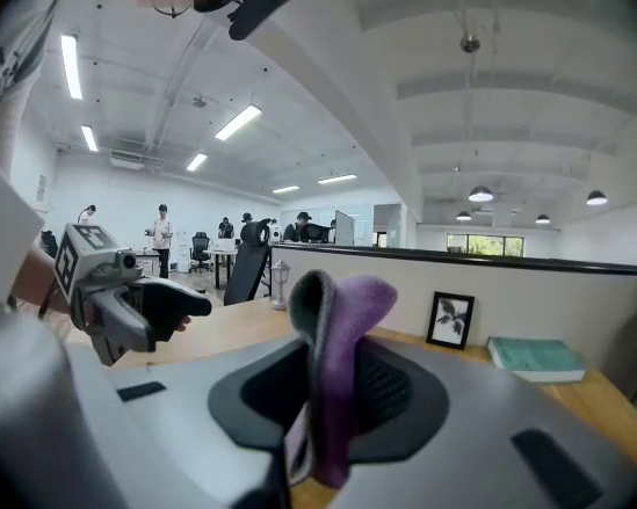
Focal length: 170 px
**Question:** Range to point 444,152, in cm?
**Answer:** 267 cm

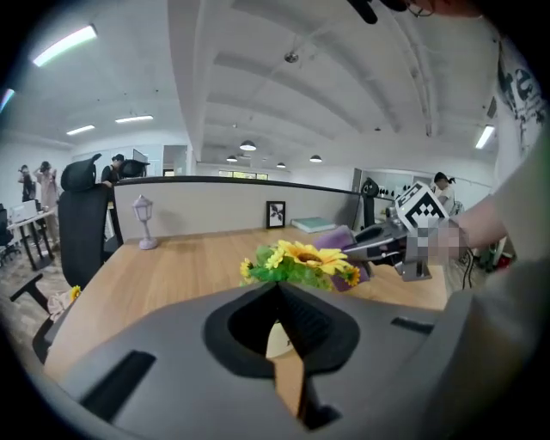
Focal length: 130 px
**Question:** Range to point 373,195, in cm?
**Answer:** 93 cm

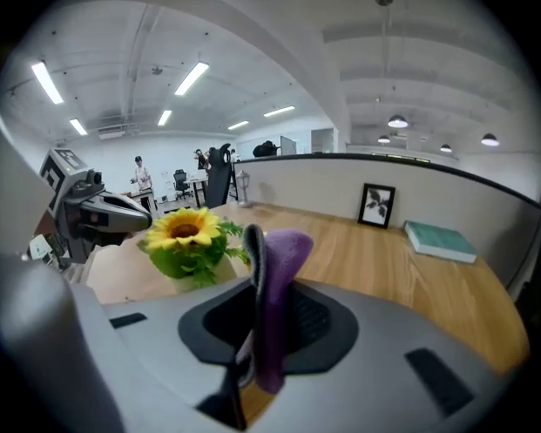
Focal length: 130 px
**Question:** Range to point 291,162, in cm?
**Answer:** 56 cm

